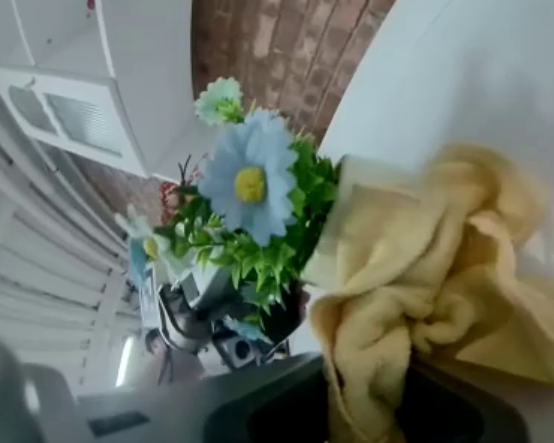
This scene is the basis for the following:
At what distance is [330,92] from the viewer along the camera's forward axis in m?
0.59

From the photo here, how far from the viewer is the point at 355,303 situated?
8.6 cm

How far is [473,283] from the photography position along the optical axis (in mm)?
72

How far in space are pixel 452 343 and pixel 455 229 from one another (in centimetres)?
5.3

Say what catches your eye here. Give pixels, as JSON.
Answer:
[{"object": "yellow cloth", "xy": [440, 279]}]

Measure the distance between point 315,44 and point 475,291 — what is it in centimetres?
63.5

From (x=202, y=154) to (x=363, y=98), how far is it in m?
0.47

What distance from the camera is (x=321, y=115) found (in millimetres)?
671

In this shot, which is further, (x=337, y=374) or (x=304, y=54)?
(x=304, y=54)

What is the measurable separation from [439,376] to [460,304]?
37mm

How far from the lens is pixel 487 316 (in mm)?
67

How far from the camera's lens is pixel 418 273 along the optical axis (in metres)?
0.08

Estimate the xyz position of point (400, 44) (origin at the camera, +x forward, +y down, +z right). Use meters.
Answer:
(0.339, -0.358, 0.207)

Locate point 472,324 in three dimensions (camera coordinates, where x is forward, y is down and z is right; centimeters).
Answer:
(7.0, 4.7, 8.4)

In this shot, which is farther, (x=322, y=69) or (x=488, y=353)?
(x=322, y=69)

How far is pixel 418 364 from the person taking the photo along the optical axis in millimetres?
65

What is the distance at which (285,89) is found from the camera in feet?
2.09
